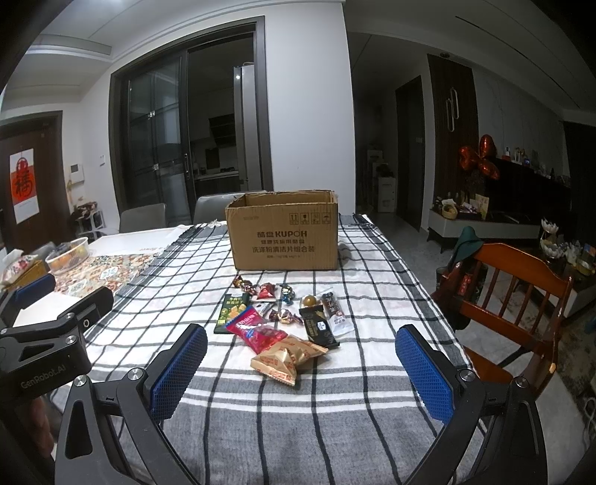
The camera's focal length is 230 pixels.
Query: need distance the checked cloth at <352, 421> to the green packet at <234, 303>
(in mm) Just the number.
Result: 265
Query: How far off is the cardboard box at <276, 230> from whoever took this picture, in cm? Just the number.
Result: 46.5
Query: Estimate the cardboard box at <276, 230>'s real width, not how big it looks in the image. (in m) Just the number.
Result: 0.228
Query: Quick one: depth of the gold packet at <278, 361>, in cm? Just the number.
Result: 24.7
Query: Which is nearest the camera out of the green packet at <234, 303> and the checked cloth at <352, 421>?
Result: checked cloth
